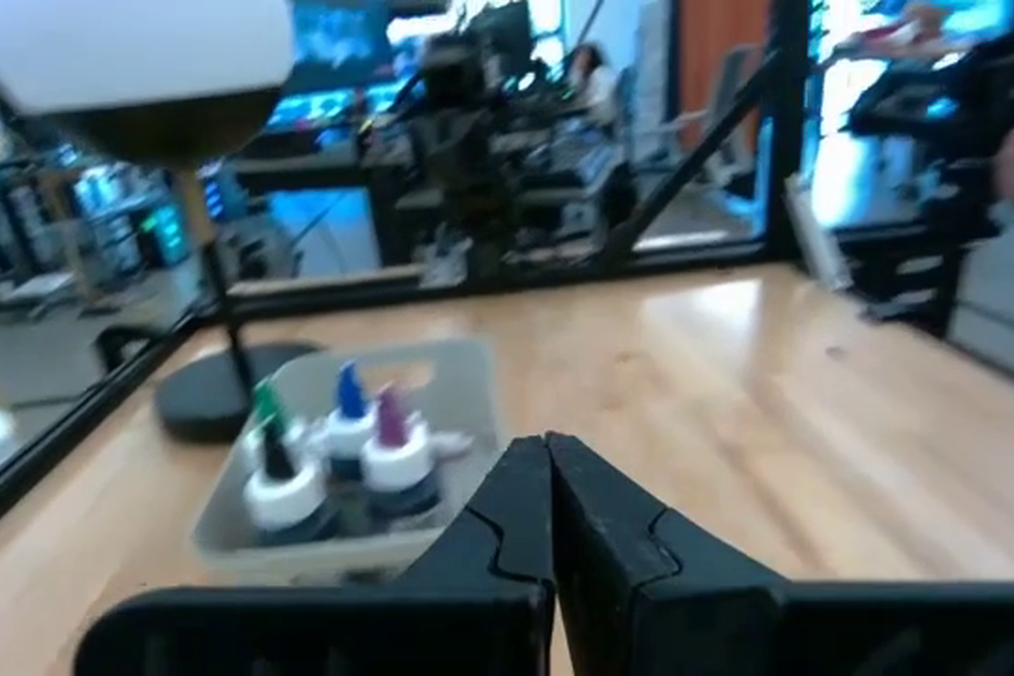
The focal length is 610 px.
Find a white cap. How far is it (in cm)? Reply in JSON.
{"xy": [395, 468], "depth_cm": 25.3}
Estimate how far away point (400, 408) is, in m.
0.255
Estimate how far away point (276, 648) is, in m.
0.036
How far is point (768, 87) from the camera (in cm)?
67.8
